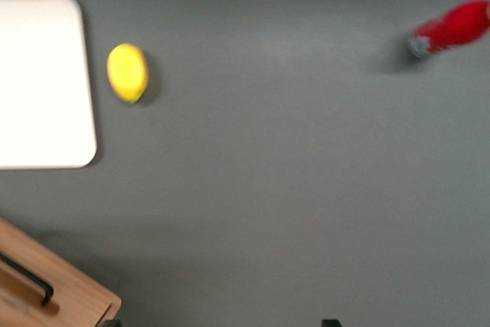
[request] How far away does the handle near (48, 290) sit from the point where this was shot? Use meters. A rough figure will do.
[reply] Its depth is about 0.51 m.
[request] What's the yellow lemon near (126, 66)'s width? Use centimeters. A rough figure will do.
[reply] Approximately 6 cm.
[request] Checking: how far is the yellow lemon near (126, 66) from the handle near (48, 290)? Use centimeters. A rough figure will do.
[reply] It comes to 36 cm.
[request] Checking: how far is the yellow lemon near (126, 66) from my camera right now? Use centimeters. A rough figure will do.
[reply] Its depth is about 52 cm.
